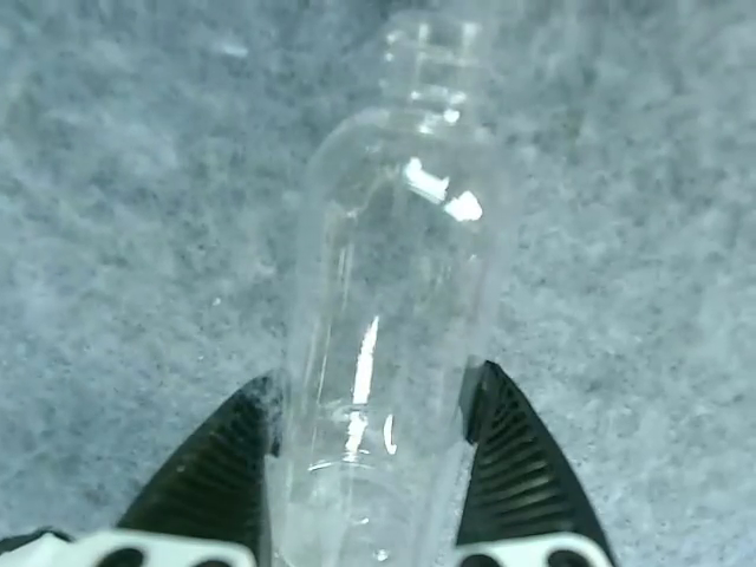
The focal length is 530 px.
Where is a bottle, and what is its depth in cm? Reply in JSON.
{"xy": [408, 206], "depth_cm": 11.6}
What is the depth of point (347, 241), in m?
0.119
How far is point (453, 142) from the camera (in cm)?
11.6
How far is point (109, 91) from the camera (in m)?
0.114
